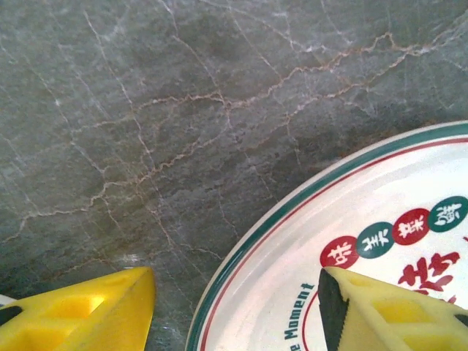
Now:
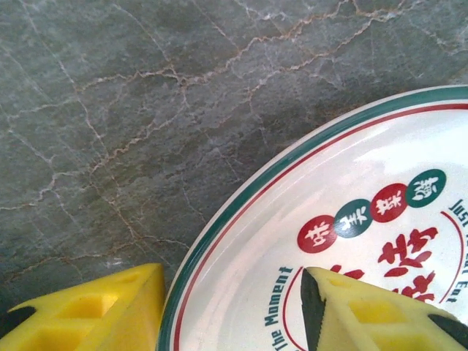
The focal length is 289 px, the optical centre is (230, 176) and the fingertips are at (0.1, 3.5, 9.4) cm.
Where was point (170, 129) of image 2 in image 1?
[212, 147]
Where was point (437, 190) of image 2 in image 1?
[460, 216]
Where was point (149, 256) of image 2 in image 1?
[182, 263]
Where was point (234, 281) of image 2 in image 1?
[259, 296]
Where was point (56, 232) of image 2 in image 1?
[101, 236]
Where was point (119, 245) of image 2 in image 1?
[156, 251]
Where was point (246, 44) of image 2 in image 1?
[287, 73]
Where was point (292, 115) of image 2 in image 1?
[326, 139]
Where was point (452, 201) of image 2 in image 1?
out of view
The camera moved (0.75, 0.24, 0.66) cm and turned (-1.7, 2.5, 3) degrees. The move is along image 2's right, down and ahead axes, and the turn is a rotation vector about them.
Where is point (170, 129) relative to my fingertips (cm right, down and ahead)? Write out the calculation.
In image 1: (212, 147)
Lens distortion: small
Without the rotation = (212, 147) rotated by (1.7, -2.5, -3) degrees = (197, 140)
Disparity in x = 197 - 170 = 27 px
Pixels from centre = 197 - 230 = -33 px
Depth = (focal length * move right - pixels from centre * move ahead) / disparity = (289 * 0.75 - (-33) * 0.66) / 27 = (216.75 - (-21.78)) / 27 = 238.53 / 27 = 8.8 cm
Right of the camera = (x - centre x) * depth / focal length = (170 - 230) * 8.8 / 289 = -1.8 cm
Down from the camera = (y - centre y) * depth / focal length = (129 - 176) * 8.8 / 289 = -1.4 cm
Offset = (right, down, depth) - fingertips = (-1.8, -1.4, 8.8) - (0.1, 3.5, 9.4) = (-1.9, -4.9, -0.6) cm
Between the fingers? no
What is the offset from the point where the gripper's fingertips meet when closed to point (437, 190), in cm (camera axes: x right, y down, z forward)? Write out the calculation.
In image 1: (460, 216)
Lens distortion: small
Without the rotation = (460, 216) rotated by (1.7, -2.5, -3) degrees = (441, 195)
Disparity in y = 195 - 190 = 5 px, too small to triangulate
Depth by eye: about 10.4 cm
Right of the camera: about 7.6 cm
Down from the camera: about 0.5 cm
Offset = (right, down, depth) - fingertips = (7.6, 0.5, 10.4) - (0.1, 3.5, 9.4) = (7.5, -3.0, 1.0) cm
Between the fingers? no
